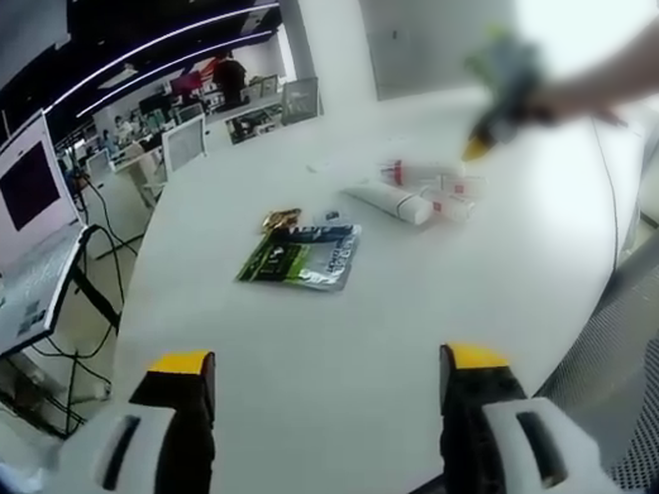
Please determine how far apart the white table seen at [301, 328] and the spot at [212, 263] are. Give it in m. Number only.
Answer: 0.21
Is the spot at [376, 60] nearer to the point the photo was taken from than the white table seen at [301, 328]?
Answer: no
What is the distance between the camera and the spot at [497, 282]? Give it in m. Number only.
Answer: 0.26
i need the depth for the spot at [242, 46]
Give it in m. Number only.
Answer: 4.08
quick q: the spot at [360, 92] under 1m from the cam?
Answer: no
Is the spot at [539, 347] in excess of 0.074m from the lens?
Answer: yes
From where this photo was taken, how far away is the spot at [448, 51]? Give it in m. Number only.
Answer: 2.15
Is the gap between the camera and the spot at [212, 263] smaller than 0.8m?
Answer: yes
